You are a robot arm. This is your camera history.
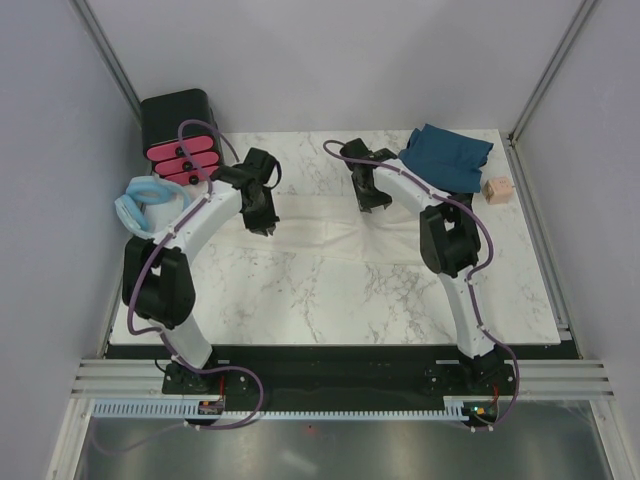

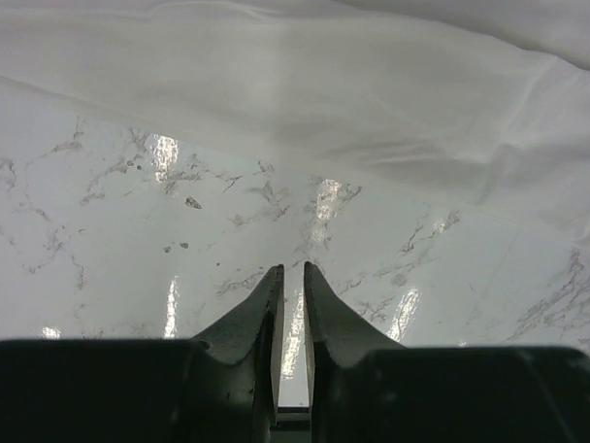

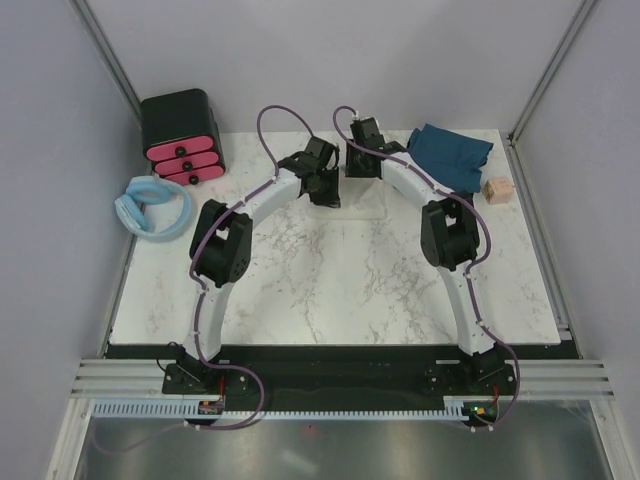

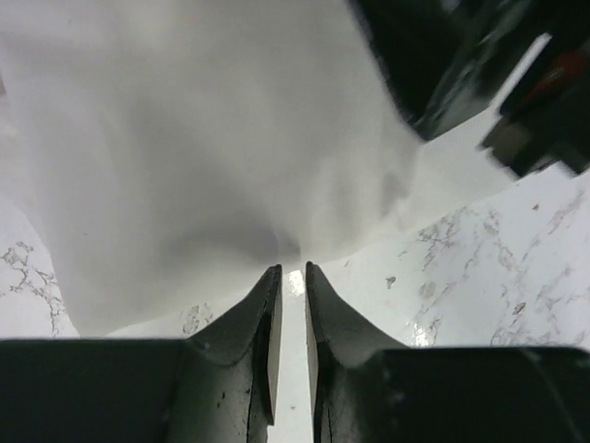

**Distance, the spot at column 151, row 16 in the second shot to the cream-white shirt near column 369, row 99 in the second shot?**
That's roughly 12.2cm.

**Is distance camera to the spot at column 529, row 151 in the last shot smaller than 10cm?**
Yep.

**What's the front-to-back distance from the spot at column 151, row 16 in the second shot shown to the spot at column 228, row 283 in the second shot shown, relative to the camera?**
Around 9.2cm deeper.

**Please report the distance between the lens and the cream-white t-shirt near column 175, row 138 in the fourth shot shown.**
About 16.8cm from the camera.

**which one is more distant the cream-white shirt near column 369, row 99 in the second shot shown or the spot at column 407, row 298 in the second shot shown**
Probably the spot at column 407, row 298 in the second shot shown.

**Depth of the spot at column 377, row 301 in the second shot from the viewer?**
That's 30.6cm.

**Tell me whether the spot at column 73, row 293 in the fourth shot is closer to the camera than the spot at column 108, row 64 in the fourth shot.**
Nope.

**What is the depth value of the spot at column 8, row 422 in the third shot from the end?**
Roughly 3.0cm from the viewpoint.

